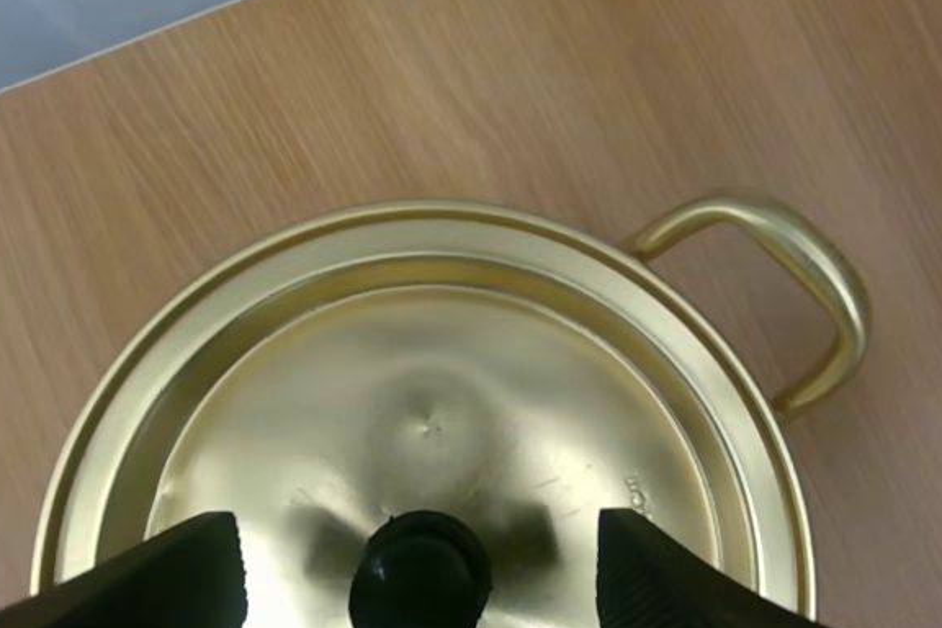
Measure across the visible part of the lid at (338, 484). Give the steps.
Actual size ≈ 16.7 cm
Edges: (51, 484), (795, 484)
Apparent size = 795 − 51 = 744 px
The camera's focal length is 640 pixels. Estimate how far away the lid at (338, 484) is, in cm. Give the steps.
Depth = focal length × actual size / apparent size = 640 × 16.7 / 744 = 14.4 cm
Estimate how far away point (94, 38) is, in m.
0.248
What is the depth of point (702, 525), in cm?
15.1
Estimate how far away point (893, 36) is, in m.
0.232
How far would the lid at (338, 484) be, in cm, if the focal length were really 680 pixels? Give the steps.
Depth = focal length × actual size / apparent size = 680 × 16.7 / 744 = 15.3 cm
